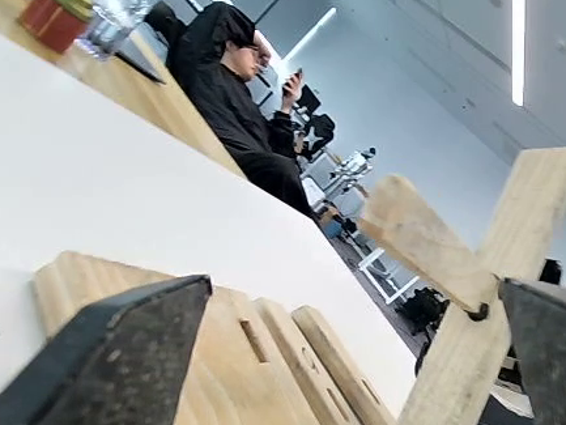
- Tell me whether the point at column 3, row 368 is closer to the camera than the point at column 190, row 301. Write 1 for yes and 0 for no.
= 0
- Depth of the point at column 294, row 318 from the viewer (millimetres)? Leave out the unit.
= 391
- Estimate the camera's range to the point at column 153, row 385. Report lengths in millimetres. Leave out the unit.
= 74
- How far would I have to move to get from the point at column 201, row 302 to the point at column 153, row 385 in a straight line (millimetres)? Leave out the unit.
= 26
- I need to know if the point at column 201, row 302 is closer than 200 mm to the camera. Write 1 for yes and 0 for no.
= 1
